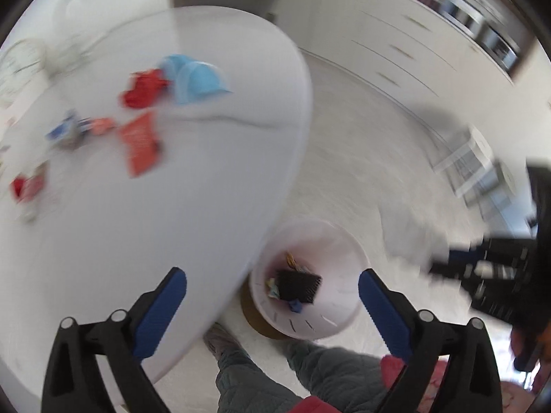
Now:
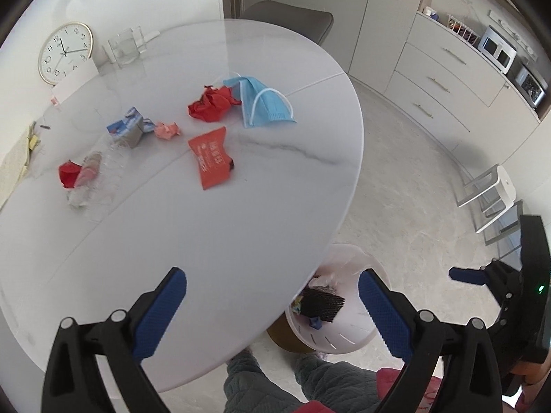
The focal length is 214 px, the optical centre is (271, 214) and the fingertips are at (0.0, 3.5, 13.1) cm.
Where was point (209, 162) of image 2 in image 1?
[137, 148]
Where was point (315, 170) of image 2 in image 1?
[250, 137]
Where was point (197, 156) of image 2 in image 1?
[128, 144]
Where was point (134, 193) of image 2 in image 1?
[74, 195]
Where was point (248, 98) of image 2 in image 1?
[175, 75]
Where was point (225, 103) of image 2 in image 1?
[154, 85]
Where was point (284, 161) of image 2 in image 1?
[216, 133]
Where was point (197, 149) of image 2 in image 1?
[126, 138]
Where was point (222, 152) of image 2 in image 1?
[149, 135]
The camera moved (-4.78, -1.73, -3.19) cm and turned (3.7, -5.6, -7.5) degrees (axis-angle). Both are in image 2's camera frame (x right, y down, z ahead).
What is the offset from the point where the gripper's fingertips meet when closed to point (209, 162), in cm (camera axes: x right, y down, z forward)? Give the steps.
In image 1: (137, 148)
Lens distortion: too large to triangulate
Estimated depth ≈ 25.5 cm
Right of the camera ≈ -7.9 cm
Down from the camera ≈ -6.5 cm
Offset = (right, down, depth) - fingertips = (-7.9, -6.5, 25.5) - (0.0, 3.5, 13.1) = (-7.9, -10.0, 12.4) cm
Is that point where the fingertips would close? no
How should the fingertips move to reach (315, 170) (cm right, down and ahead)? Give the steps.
In image 1: (250, 137)
Lens distortion: small
Corrected for the turn = (250, 137) rotated by (-3.7, 5.6, 7.5) degrees = (280, 152)
Disparity in x = 280 - 315 = -35 px
Pixels from centre = 280 - 271 = 9 px
Depth = (focal length * move right - pixels from centre * move ahead) / disparity = (214 * (-4.78) - 9 * (-3.19)) / (-35) = (-1022.92 - (-28.71)) / (-35) = -994.21 / (-35) = 28.4 cm
Right of the camera ≈ 6.0 cm
Down from the camera ≈ -5.9 cm
Offset = (right, down, depth) - fingertips = (6.0, -5.9, 28.4) - (0.0, 3.5, 13.1) = (6.0, -9.4, 15.3) cm
Is that point where the fingertips would close? no
